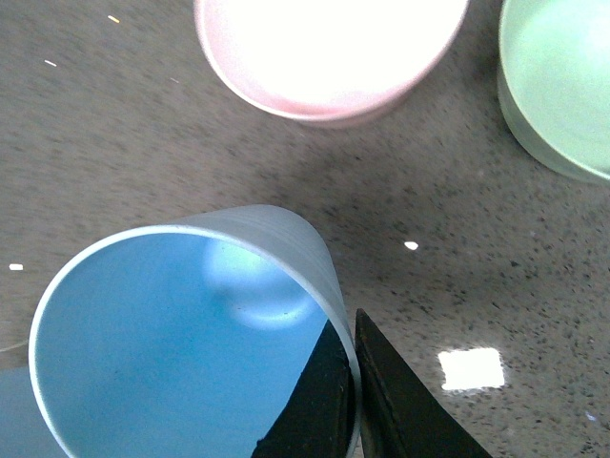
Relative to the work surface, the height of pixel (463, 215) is 0.0 cm.
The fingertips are 9.4 cm off the work surface.
